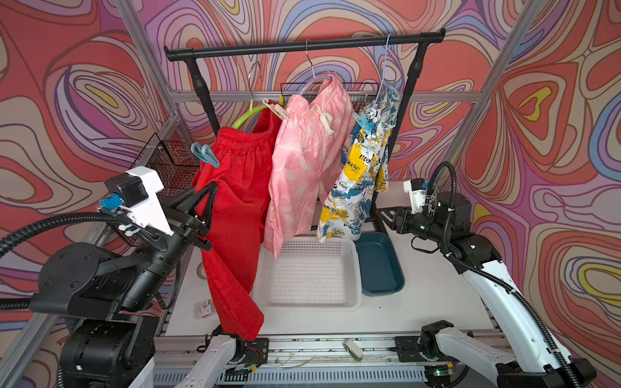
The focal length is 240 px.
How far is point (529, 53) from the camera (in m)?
0.733
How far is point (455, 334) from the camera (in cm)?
61.2
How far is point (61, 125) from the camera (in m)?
0.529
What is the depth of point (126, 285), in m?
0.280
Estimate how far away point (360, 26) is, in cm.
76.8
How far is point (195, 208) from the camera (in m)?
0.353
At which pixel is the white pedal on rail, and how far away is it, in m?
(349, 345), 0.740 m
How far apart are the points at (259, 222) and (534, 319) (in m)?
0.625
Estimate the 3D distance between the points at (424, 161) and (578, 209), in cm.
64.1
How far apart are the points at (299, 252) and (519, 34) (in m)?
1.023
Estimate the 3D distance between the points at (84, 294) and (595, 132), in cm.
98.0
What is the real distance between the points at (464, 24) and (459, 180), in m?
0.598
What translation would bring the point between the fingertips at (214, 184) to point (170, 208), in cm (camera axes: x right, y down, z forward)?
-4.2, 4.0, -5.3
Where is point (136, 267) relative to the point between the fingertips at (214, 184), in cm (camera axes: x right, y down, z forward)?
-6.4, 11.7, -9.0
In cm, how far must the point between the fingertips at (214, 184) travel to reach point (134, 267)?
16.4
